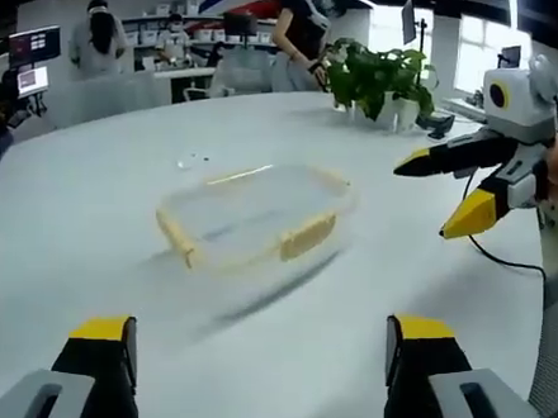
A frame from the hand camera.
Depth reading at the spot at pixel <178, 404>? The distance from the camera to the spot at pixel <178, 404> is 139 mm.
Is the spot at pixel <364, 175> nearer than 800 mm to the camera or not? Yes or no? Yes.
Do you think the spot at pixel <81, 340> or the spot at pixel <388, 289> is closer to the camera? Of the spot at pixel <81, 340> and the spot at pixel <388, 289>, the shallower in depth is the spot at pixel <81, 340>.
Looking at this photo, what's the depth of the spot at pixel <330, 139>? In this image, the depth of the spot at pixel <330, 139> is roughly 633 mm.
